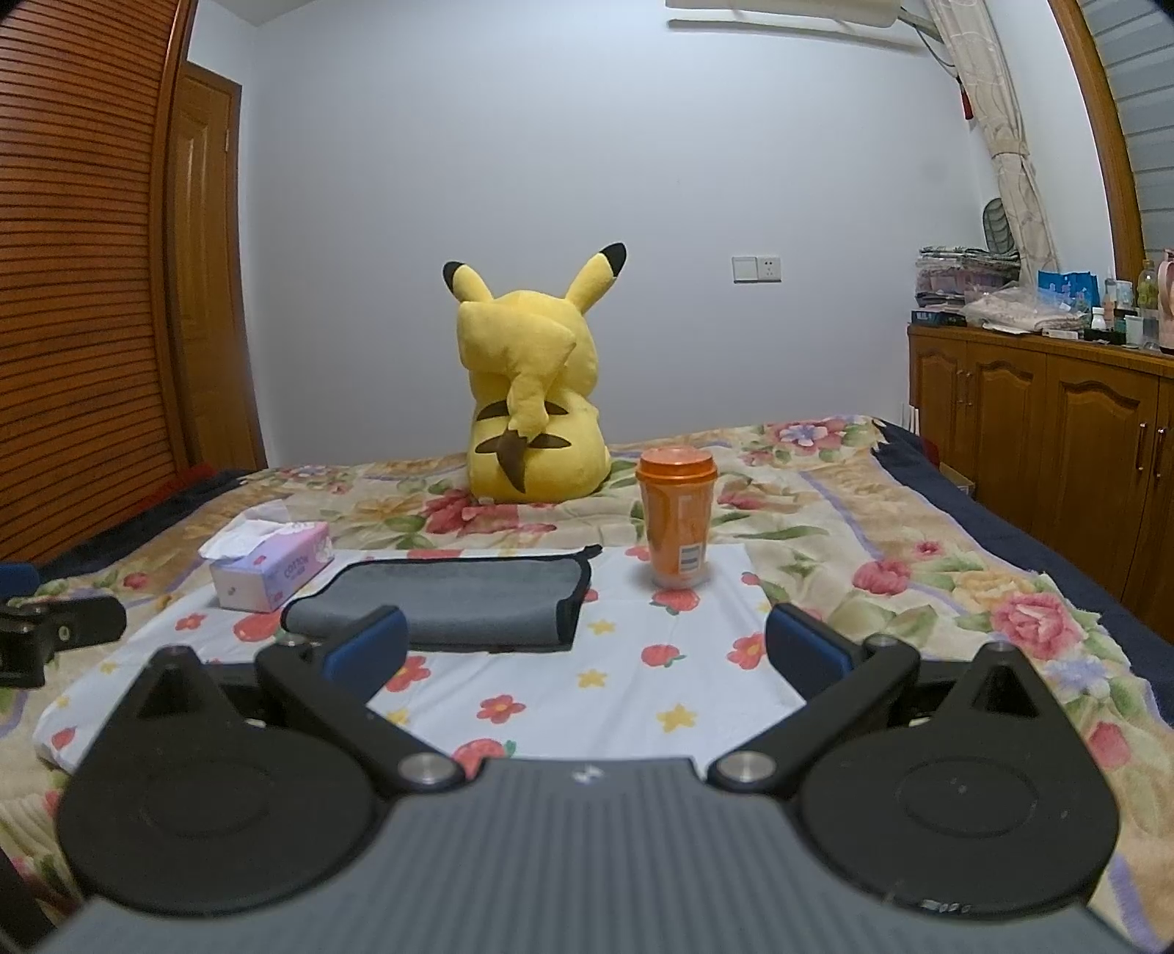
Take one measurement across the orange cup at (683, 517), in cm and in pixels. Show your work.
True span ≈ 6.5 cm
Opposite edges: (645, 517), (710, 517)
Span in the image = 710 - 645 = 65 px
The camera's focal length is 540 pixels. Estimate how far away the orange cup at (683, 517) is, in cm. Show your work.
Depth = focal length × true span / span in the image = 540 × 6.5 / 65 = 54.0 cm
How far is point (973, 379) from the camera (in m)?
1.32
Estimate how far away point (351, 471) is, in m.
1.15
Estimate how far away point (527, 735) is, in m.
0.35
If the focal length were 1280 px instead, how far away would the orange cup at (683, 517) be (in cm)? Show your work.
Depth = focal length × true span / span in the image = 1280 × 6.5 / 65 = 128.0 cm
